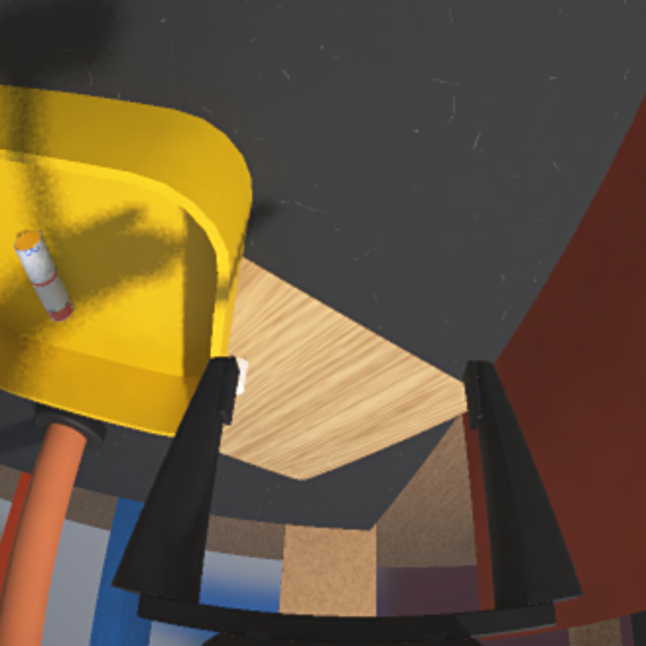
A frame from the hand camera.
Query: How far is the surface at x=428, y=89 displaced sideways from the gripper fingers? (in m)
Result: right: 0.033 m
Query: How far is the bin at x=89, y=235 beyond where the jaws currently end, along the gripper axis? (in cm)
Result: approximately 12.8 cm
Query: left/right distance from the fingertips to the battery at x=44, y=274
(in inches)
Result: left: 8.0 in
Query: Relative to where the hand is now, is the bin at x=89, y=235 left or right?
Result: left
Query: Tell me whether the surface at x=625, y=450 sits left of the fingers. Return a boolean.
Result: false
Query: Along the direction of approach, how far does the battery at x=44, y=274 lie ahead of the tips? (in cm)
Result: approximately 11.0 cm
